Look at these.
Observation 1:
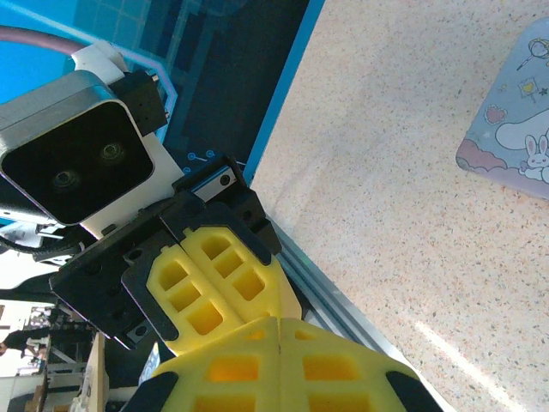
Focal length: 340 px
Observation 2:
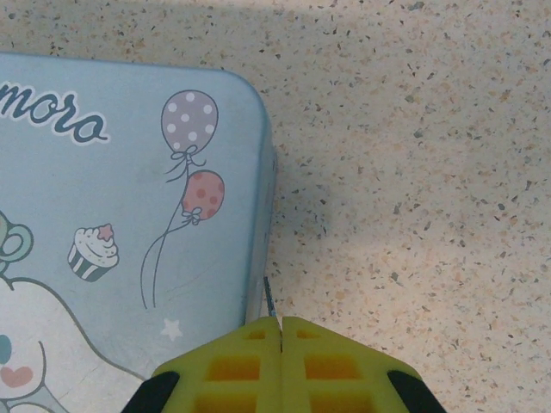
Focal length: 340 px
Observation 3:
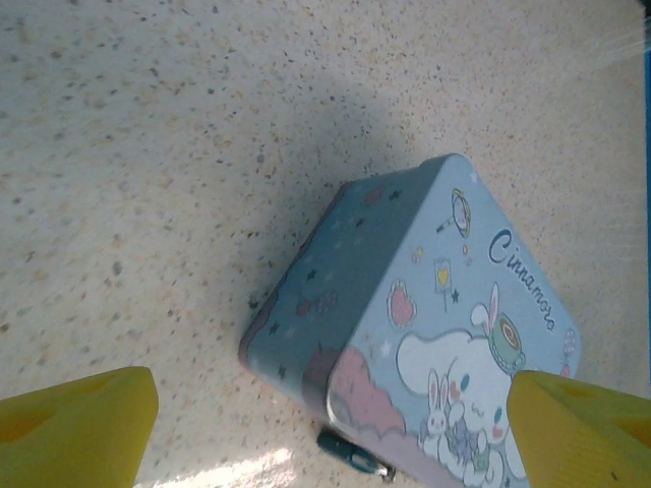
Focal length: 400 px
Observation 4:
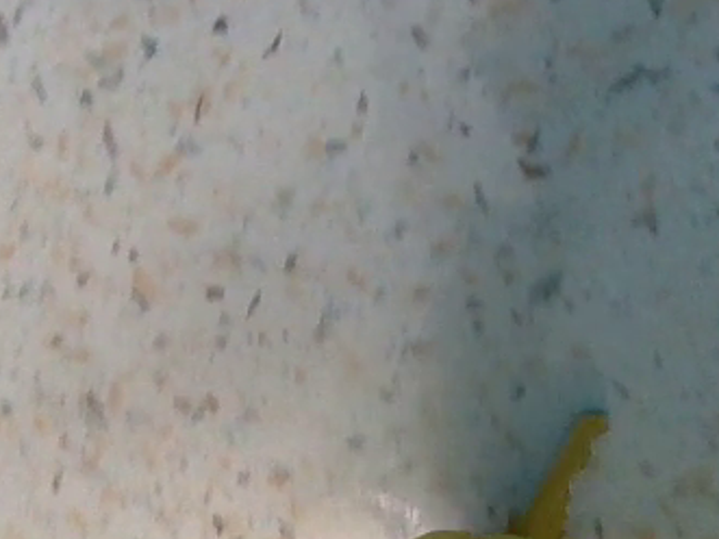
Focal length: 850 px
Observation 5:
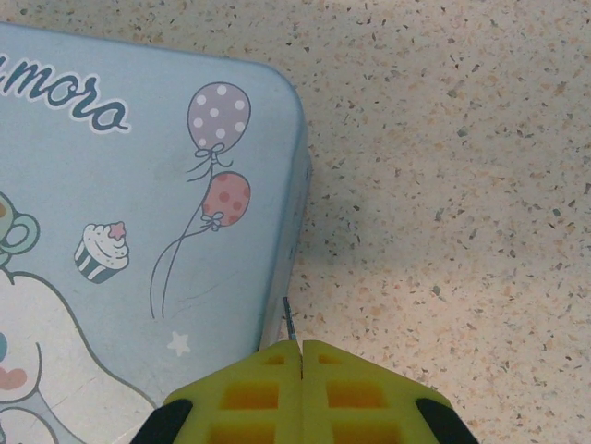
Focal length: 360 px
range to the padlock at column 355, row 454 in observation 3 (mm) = 204
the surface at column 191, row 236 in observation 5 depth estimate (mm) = 94
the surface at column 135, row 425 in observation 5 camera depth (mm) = 93
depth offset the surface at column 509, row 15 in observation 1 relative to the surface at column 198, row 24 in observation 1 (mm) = -312
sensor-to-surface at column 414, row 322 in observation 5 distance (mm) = 154
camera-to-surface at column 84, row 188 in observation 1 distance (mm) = 123
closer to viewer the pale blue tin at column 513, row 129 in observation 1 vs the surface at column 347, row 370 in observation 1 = surface at column 347, row 370 in observation 1
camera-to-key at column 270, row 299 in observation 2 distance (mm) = 161
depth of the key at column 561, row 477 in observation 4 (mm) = 95
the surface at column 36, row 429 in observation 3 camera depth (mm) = 63
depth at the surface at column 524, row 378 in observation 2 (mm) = 155
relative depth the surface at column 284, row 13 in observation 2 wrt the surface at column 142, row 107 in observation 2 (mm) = 67
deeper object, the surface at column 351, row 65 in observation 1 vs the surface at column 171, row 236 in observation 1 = surface at column 351, row 65 in observation 1
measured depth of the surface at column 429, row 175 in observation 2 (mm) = 158
